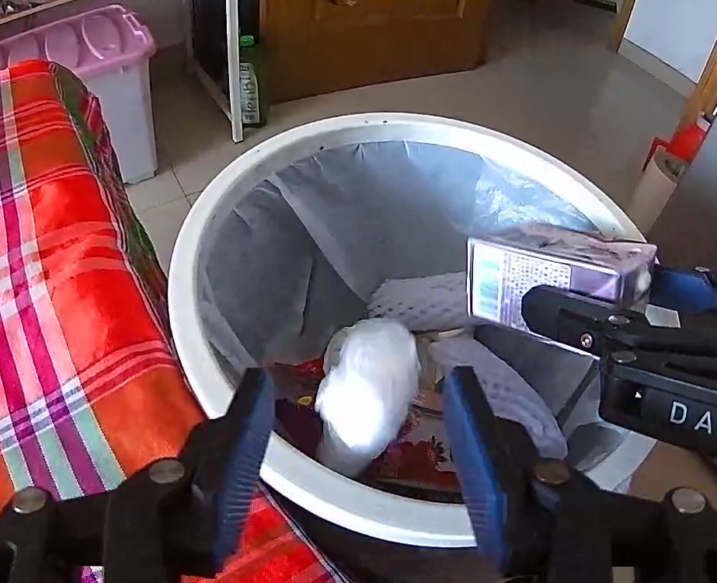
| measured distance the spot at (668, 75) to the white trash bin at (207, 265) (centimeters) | 246.9 |
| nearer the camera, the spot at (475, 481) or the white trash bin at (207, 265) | spot at (475, 481) |
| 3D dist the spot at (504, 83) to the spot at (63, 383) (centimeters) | 162.5 |
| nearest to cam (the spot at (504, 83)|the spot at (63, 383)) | spot at (63, 383) |
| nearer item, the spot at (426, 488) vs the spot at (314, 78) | spot at (426, 488) |
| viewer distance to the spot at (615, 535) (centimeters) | 6.4 |
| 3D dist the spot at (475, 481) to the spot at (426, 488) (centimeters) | 17.2 |
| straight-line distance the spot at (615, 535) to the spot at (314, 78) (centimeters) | 130.0 |
